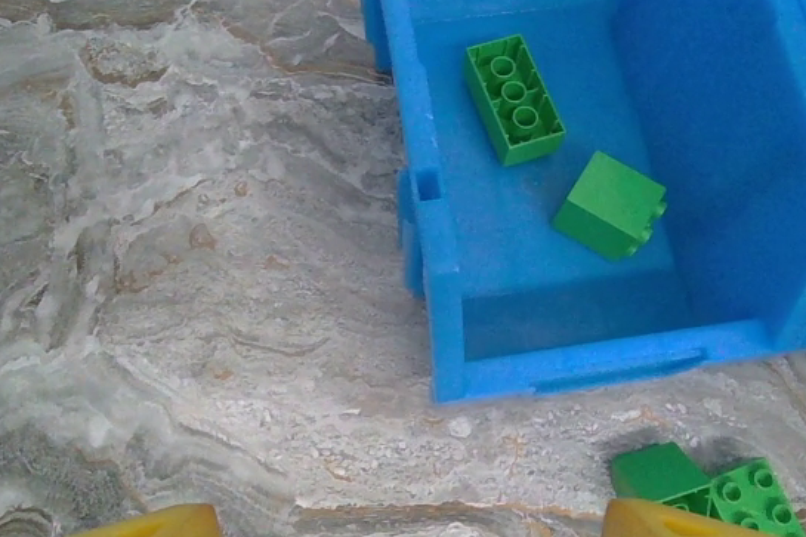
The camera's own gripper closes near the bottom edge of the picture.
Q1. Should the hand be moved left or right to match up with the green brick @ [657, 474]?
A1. Right.

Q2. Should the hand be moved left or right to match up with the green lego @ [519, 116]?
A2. Right.

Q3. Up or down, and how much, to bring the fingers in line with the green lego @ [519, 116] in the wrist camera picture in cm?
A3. Up 3.5 centimetres.

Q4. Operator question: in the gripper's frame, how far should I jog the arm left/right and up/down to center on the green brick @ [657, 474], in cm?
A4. Right 11.1 centimetres, down 10.2 centimetres.

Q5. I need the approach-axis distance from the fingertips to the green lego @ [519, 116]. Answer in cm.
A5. ~25.2 centimetres.

